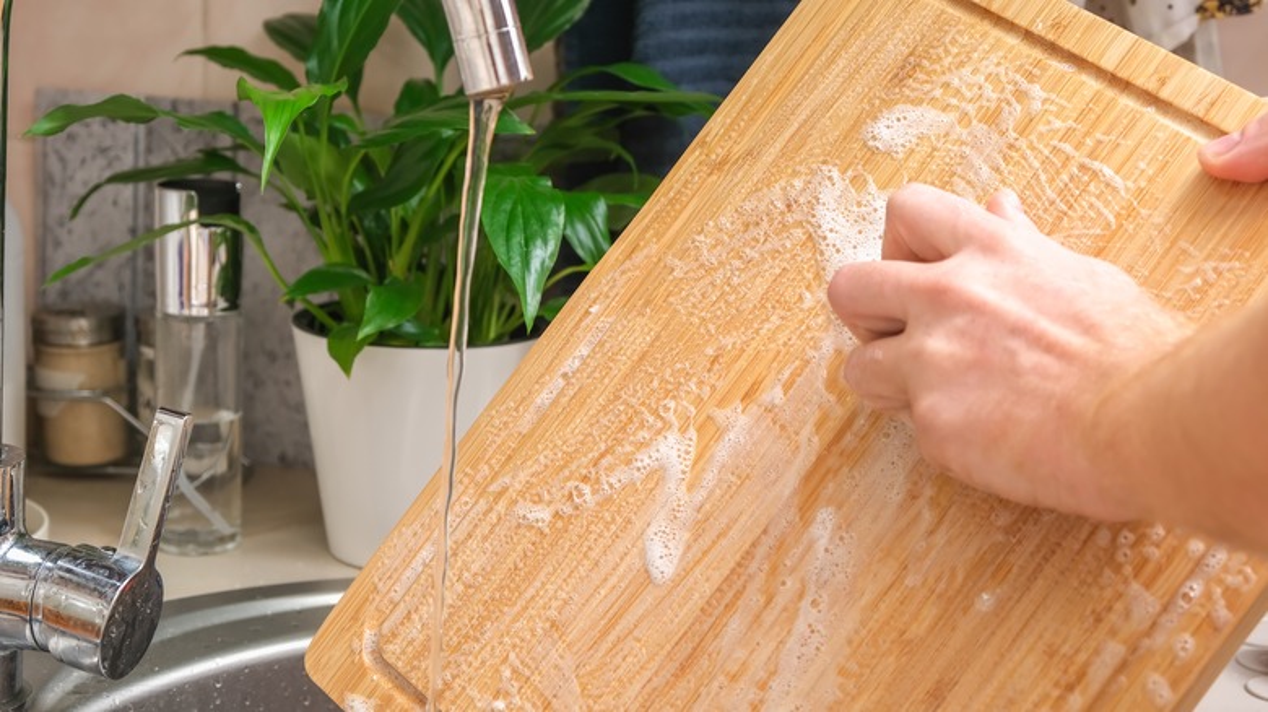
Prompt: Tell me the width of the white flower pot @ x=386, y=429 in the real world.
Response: 106 mm.

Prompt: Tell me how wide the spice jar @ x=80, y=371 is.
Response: 50 mm.

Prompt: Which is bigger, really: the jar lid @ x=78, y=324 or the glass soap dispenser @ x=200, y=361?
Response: The glass soap dispenser.

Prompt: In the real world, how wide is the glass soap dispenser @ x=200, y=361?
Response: 45 mm.

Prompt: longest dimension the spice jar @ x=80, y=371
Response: 88 mm.

